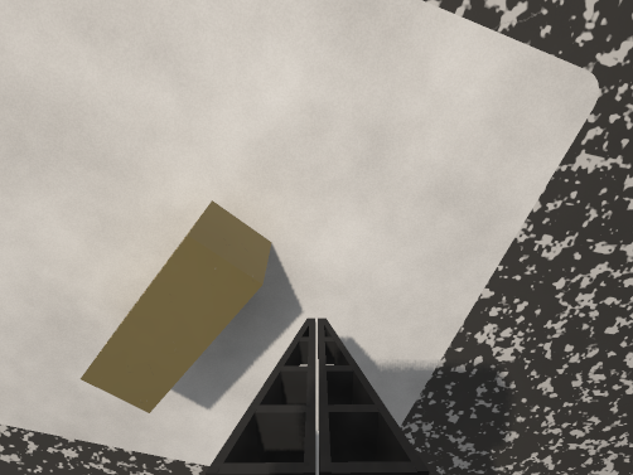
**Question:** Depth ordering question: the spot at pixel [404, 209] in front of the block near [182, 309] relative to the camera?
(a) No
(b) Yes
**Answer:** (a)

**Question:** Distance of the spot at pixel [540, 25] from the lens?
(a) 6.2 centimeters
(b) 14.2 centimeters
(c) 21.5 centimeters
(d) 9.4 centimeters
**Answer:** (b)

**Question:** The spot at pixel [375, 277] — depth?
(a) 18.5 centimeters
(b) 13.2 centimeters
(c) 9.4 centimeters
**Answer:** (a)

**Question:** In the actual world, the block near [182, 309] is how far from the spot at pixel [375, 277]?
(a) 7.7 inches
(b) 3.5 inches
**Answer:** (b)

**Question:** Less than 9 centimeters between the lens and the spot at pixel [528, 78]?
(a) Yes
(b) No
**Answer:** (b)

